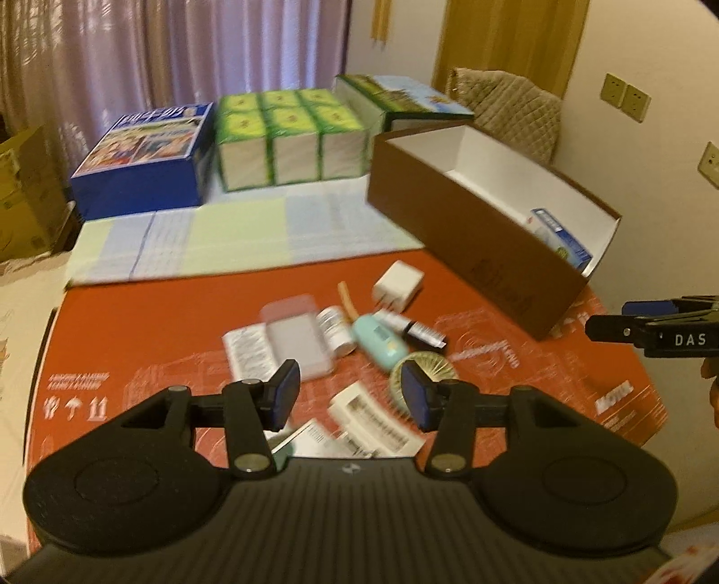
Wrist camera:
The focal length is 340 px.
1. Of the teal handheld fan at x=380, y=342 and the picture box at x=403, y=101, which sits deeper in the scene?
The picture box.
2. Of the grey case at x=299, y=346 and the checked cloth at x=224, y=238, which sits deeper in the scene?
The checked cloth.
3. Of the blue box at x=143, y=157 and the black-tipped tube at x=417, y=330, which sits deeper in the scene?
The blue box.
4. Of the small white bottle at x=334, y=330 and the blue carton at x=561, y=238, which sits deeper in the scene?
The blue carton.
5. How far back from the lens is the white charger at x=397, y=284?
About 38.1cm.
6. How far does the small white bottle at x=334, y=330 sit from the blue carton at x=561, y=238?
About 34.7cm.
